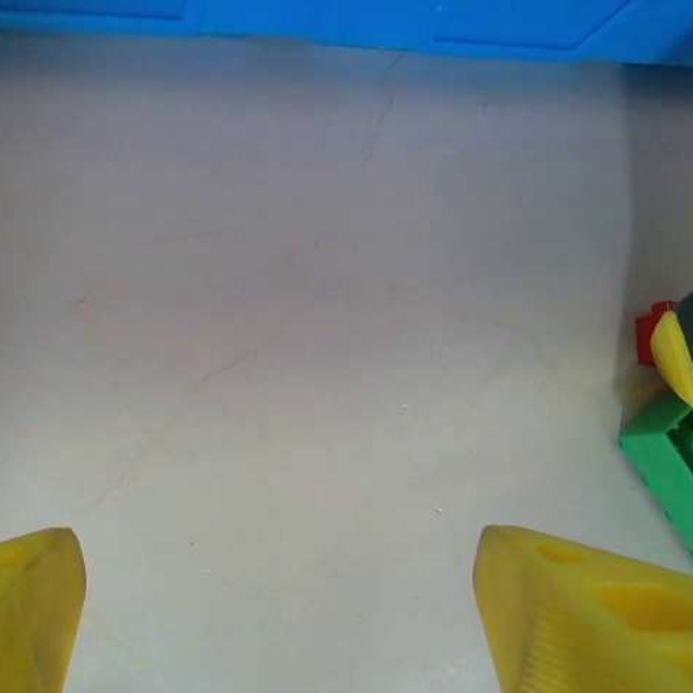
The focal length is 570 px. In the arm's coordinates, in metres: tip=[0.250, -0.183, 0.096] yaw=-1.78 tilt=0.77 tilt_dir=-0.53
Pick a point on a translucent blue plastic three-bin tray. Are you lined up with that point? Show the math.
Translucent blue plastic three-bin tray: pixel (677, 32)
Where the gripper would land if it went straight down: (200, 534)
Gap right in the picture ≈ 0.169 m
Gap up in the picture ≈ 0.179 m
Picture right, in the arm's axes = (cos(yaw), sin(yaw)) = (cos(-1.78), sin(-1.78)) = (-0.208, -0.978)
Picture up, in the arm's axes = (-sin(yaw), cos(yaw)) = (0.978, -0.208)
Move = gap right × picture right + gap up × picture up = 0.169 × (-0.208, -0.978) + 0.179 × (0.978, -0.208) = (0.140, -0.203) m
Target = tip + move = (0.250, -0.183) + (0.140, -0.203) = (0.390, -0.386) m
Distance to move = √(0.140² + (-0.203)²) = 0.247 m
Lined up (within 0.02 m)? 0.247 ≥ 0.02, so no
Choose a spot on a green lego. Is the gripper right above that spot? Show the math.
Green lego: pixel (677, 446)
Where the gripper would land if it went straight down: (200, 534)
Gap right in the picture ≈ 0.164 m
Gap up in the picture ≈ 0.027 m
Picture right, in the arm's axes = (cos(yaw), sin(yaw)) = (cos(-1.78), sin(-1.78)) = (-0.208, -0.978)
Picture up, in the arm's axes = (-sin(yaw), cos(yaw)) = (0.978, -0.208)
Move = gap right × picture right + gap up × picture up = 0.164 × (-0.208, -0.978) + 0.027 × (0.978, -0.208) = (-0.008, -0.166) m
Target = tip + move = (0.250, -0.183) + (-0.008, -0.166) = (0.242, -0.349) m
Distance to move = √((-0.008)² + (-0.166)²) = 0.166 m
Lined up (within 0.02 m)? 0.166 ≥ 0.02, so no
